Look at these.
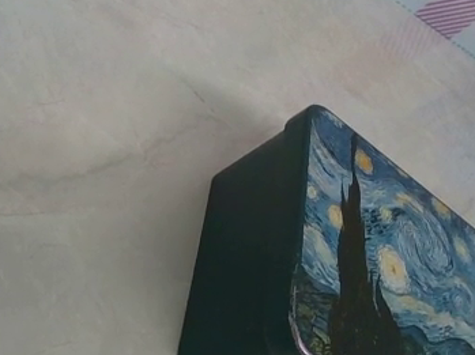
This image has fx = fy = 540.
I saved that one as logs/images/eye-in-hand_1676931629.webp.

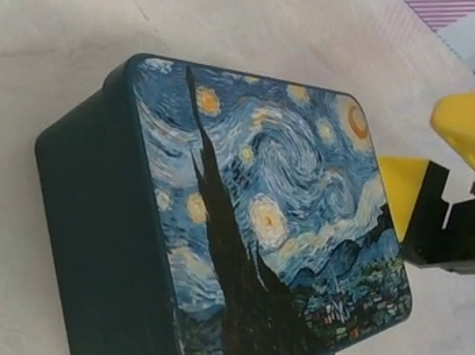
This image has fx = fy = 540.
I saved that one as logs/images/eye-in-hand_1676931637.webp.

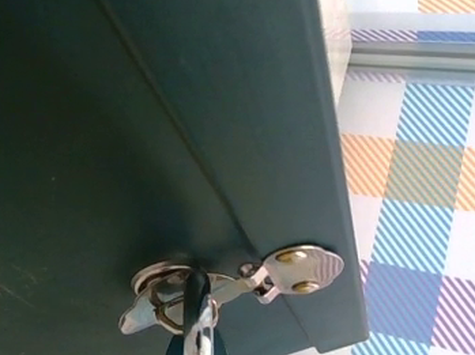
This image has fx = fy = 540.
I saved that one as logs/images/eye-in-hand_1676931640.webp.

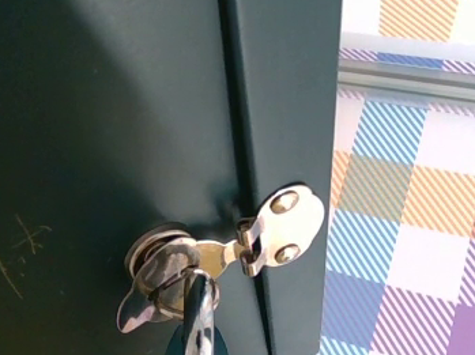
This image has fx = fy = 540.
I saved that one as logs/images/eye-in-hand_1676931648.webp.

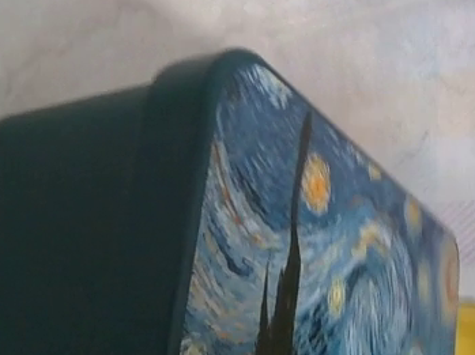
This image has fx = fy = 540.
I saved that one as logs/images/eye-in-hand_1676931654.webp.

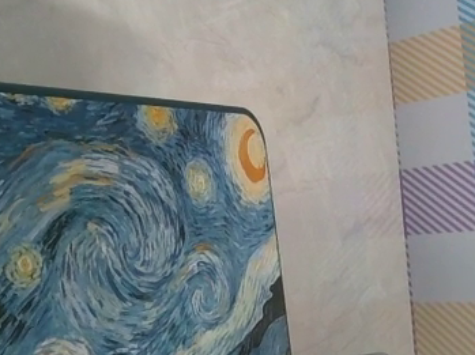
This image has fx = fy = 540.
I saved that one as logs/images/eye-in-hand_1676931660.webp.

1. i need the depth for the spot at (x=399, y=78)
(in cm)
75.4
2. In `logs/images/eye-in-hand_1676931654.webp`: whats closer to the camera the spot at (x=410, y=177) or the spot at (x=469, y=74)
spot at (x=410, y=177)
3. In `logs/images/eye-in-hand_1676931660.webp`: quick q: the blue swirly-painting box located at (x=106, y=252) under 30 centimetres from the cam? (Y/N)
Y
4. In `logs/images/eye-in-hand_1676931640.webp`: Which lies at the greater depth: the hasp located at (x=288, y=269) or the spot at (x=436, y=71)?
spot at (x=436, y=71)
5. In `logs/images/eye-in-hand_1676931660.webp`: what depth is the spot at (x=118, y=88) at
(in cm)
25.3
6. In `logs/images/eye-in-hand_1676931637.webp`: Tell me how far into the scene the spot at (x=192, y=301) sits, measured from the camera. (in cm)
18.0
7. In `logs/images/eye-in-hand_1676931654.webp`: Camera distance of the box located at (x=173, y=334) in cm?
7.9
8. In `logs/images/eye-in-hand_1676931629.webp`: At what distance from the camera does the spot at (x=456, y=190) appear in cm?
53.4
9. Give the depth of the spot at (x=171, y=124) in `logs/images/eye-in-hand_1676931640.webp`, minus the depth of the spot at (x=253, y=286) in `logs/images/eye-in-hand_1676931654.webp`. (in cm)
-3.5
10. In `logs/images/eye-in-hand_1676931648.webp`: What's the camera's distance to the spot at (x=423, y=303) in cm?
69.4
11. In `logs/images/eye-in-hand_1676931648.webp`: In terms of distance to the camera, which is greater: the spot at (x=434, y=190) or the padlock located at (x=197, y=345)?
spot at (x=434, y=190)
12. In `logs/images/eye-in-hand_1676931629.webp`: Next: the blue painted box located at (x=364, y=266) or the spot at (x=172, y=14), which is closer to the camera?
blue painted box located at (x=364, y=266)
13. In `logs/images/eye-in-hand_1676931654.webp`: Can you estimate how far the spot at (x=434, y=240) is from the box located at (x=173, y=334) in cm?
13.7
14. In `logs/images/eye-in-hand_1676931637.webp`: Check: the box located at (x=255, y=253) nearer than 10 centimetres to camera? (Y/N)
N
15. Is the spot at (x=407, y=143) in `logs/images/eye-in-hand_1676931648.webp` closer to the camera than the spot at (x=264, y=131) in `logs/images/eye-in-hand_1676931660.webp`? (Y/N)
N
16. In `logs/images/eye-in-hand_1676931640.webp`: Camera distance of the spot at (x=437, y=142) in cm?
74.5
